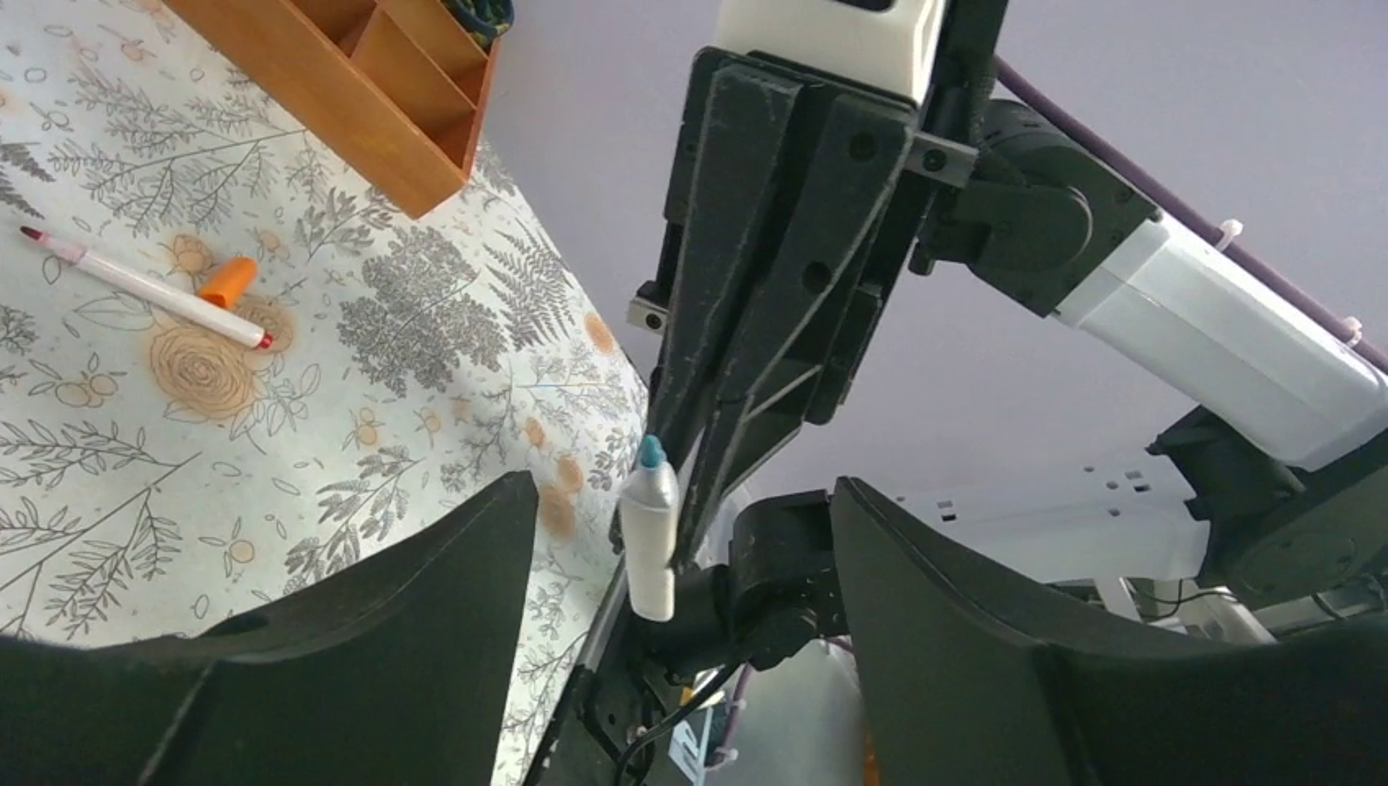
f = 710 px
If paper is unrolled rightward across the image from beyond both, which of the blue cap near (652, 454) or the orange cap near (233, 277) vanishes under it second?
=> the blue cap
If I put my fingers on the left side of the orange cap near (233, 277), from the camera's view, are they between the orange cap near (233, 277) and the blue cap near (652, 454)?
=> no
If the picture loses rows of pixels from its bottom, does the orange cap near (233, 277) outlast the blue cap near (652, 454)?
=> yes
